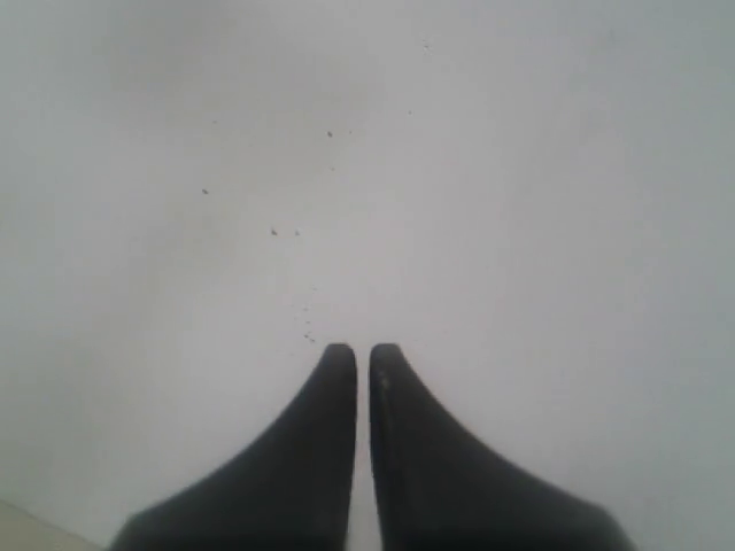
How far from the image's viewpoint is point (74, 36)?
0.526 m

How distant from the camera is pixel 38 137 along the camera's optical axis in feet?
1.754

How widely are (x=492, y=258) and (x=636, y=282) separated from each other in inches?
6.29

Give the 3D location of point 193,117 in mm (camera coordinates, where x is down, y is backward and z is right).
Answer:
(-128, -551, -166)

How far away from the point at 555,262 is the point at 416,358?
179 millimetres

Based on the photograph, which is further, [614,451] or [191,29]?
[614,451]

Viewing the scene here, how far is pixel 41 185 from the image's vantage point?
542 mm

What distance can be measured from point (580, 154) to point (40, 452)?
62.1cm

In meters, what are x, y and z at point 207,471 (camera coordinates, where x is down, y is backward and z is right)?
(0.238, -0.611, -0.169)

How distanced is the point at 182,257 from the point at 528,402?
0.404 metres

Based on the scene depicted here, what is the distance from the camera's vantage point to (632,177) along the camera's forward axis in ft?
1.842

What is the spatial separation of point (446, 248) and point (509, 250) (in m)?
0.068

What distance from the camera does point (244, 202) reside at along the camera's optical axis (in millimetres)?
570

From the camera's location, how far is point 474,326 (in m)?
0.610

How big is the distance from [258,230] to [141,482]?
29.7 cm

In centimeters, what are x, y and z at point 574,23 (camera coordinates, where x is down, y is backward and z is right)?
(-20.1, -50.7, 18.6)

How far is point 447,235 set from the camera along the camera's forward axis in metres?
0.579

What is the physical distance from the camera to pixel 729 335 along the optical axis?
63.0 centimetres

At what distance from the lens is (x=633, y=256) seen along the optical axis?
0.601 metres
